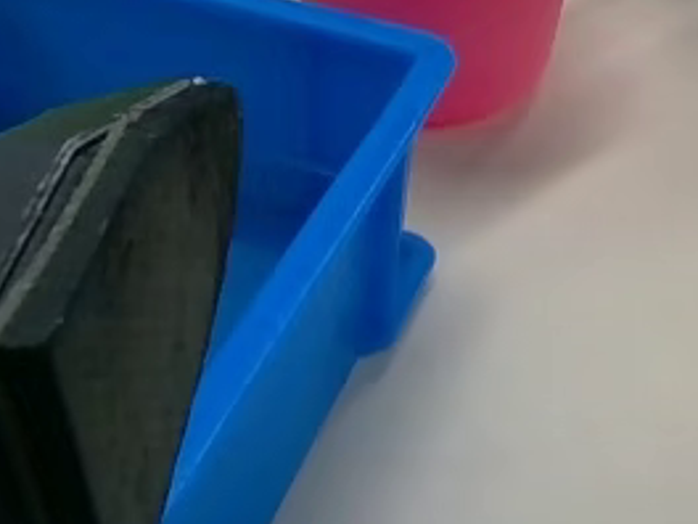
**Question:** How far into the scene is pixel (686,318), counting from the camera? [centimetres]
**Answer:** 30.1 cm

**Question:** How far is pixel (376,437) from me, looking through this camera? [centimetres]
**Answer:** 27.6 cm

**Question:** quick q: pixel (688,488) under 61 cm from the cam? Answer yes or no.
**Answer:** Yes

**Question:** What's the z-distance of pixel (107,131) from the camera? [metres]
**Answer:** 0.076 m

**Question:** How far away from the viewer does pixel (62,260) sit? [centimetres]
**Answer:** 6.5 cm

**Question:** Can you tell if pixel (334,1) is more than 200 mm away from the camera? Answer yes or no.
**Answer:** Yes

